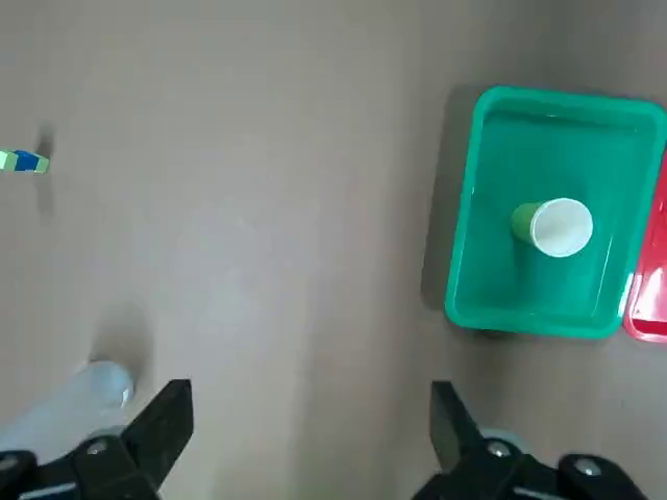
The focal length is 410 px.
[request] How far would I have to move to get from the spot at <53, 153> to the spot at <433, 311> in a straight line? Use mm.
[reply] About 597mm.
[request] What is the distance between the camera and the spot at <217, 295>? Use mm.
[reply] Somewhere near 608mm.
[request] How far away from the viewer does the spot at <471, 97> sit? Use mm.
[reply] Somewhere near 554mm.
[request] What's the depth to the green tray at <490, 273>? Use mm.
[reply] It's roughly 595mm from the lens.
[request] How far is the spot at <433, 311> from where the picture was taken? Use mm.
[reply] 610mm or so.
